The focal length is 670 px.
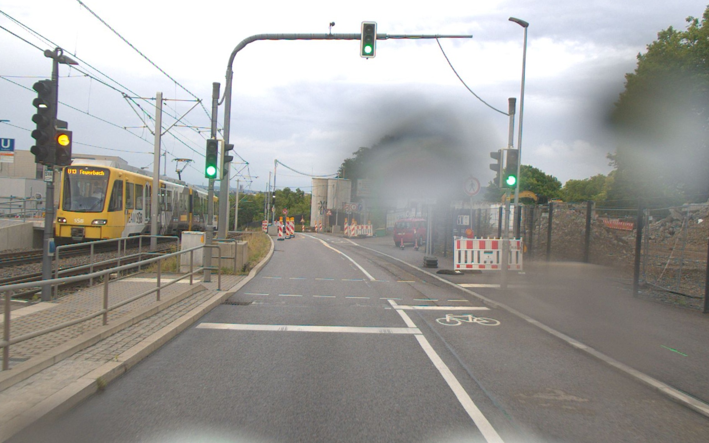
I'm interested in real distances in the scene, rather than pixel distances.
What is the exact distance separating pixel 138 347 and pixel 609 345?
18.1 ft

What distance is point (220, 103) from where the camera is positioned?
16278 mm

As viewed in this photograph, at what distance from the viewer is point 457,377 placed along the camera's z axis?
6750 millimetres

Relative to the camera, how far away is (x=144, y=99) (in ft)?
110

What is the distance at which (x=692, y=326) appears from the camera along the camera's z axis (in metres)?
10.1

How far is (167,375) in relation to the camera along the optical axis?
6.53 meters

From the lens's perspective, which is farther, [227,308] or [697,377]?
[227,308]

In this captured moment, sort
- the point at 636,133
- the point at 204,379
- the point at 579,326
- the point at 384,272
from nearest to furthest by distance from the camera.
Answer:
the point at 204,379 → the point at 579,326 → the point at 384,272 → the point at 636,133

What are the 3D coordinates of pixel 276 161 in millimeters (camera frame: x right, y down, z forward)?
(-7244, -5259, 62401)

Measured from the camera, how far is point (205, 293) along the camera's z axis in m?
12.6

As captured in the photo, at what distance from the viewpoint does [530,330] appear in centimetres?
966

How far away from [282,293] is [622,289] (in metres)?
7.86

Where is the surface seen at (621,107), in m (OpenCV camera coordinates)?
(30.22, -12.28, 76.42)

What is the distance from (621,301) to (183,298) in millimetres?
8375

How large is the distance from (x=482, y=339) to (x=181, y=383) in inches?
165

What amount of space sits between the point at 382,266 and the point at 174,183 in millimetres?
21823

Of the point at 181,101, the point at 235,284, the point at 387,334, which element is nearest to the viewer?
the point at 387,334

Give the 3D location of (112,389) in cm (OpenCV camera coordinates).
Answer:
(-214, 142, 594)

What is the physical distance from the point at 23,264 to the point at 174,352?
16.0m

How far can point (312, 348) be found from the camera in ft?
26.4

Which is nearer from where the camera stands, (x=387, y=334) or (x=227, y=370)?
(x=227, y=370)

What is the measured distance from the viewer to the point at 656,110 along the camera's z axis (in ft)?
235

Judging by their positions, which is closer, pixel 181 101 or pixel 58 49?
pixel 58 49
